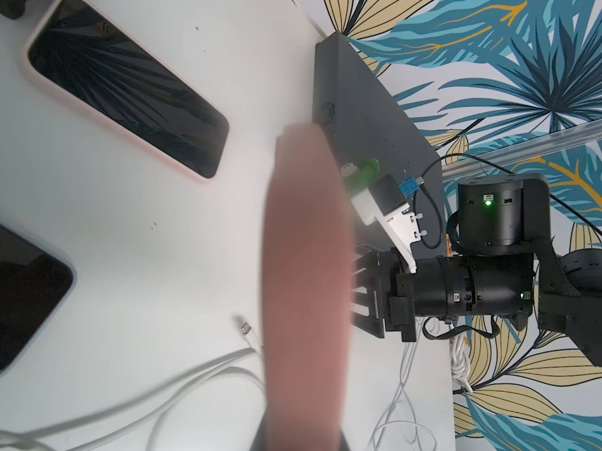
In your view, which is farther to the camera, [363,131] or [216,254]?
[363,131]

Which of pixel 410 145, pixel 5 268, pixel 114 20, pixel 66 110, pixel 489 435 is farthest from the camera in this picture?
pixel 489 435

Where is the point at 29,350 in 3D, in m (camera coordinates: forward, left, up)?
(0.174, 0.165, -0.072)

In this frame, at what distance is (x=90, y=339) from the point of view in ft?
0.646

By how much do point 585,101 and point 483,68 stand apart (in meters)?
0.267

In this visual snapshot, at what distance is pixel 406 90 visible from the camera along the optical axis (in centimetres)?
62.9

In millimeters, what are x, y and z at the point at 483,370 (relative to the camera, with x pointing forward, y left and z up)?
(716, -448, -335)

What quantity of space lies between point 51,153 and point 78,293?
91 mm

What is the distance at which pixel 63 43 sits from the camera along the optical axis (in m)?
0.208

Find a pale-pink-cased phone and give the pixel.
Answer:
(127, 84)

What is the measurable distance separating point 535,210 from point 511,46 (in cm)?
41.3

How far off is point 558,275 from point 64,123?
416 millimetres

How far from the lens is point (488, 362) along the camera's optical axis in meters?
0.716

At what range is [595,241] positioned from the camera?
64.8 centimetres

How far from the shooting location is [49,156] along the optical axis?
19.8 cm

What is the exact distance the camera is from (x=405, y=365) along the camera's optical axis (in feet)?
1.754

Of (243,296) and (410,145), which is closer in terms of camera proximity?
(243,296)

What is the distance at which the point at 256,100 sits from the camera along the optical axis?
14.00 inches
